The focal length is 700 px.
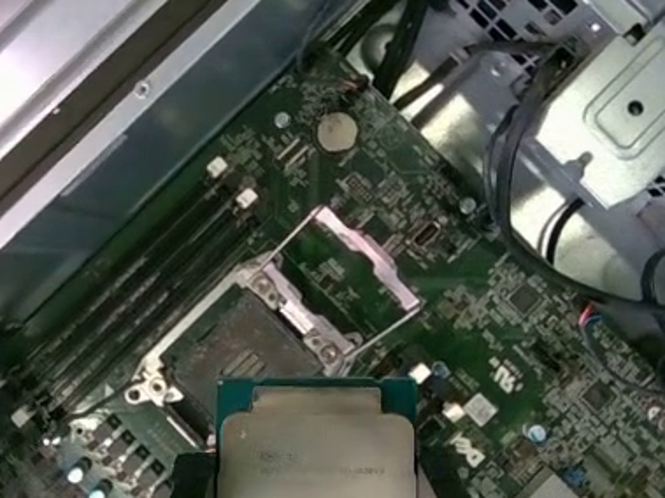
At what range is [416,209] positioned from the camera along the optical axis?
34.8cm

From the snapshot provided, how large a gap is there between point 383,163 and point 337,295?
69 millimetres

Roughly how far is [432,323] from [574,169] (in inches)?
4.37

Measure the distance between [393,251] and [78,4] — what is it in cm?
21.3

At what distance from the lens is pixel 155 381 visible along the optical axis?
1.091 ft

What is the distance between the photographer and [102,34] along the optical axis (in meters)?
0.359

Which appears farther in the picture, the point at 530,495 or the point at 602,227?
the point at 602,227

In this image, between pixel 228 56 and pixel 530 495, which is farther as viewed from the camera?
pixel 530 495

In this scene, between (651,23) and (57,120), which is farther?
(651,23)

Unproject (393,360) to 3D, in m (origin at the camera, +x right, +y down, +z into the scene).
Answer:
(0.028, 0.052, 0.337)

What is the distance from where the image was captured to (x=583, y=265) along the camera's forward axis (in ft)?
1.209

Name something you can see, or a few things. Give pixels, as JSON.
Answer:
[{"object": "cpu cover", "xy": [374, 255]}]

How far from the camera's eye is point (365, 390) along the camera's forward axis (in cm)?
16.2

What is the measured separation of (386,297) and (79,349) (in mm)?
152

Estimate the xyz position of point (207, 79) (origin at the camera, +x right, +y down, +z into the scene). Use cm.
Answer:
(-4.7, -6.4, 25.9)

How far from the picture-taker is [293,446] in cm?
15.3

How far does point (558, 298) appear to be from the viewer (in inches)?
13.90

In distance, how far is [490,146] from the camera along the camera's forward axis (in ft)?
0.959
